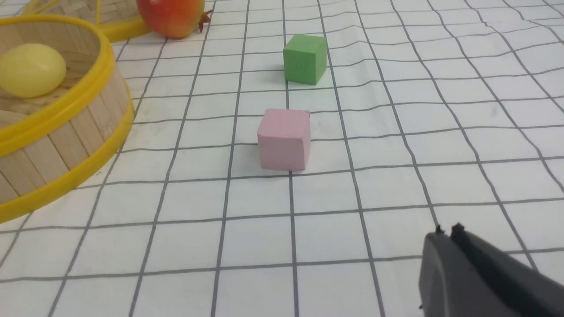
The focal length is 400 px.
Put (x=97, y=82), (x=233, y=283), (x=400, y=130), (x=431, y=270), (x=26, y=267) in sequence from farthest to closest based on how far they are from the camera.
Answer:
1. (x=400, y=130)
2. (x=97, y=82)
3. (x=26, y=267)
4. (x=233, y=283)
5. (x=431, y=270)

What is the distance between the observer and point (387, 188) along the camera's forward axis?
0.940 feet

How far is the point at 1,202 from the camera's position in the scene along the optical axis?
0.280 meters

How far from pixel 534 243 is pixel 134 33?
1.542 ft

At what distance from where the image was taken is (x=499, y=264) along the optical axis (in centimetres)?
9.2

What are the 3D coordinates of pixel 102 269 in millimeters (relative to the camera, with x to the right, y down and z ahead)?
(-119, 66, 255)

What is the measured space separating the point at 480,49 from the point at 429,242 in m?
0.379

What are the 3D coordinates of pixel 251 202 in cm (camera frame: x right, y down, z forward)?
(-2.8, 2.6, 28.7)

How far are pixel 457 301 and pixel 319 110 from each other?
29.1 cm

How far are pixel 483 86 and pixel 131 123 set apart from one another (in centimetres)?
32.2

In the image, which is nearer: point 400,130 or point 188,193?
point 188,193

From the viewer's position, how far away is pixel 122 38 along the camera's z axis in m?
0.490

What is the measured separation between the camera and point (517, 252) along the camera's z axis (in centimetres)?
24.0

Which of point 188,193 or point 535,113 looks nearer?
point 188,193

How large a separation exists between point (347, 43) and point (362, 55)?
31 mm

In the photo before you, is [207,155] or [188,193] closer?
[188,193]

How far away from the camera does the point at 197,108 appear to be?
14.83 inches

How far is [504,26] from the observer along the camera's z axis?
44.7 cm

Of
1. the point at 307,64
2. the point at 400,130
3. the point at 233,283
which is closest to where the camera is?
the point at 233,283

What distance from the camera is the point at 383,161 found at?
30.7 centimetres

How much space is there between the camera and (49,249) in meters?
0.270

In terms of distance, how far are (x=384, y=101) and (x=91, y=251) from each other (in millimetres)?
265

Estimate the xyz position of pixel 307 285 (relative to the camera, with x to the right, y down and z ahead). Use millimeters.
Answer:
(10, 71, 235)
